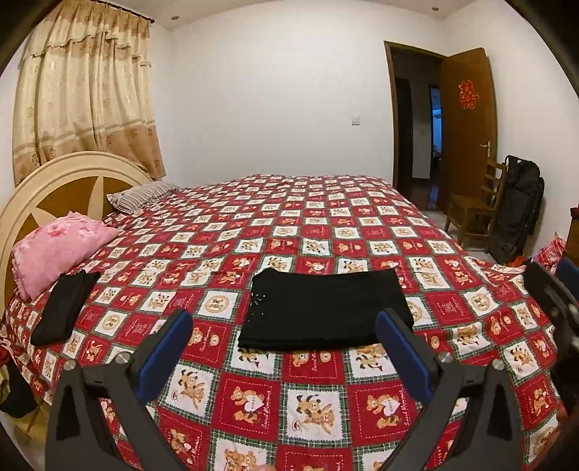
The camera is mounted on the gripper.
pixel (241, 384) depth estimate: 27.6cm
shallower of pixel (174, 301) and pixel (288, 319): pixel (288, 319)
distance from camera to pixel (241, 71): 173.0cm
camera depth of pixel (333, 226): 71.0cm
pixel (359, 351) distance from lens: 30.8cm
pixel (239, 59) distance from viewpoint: 165.9cm
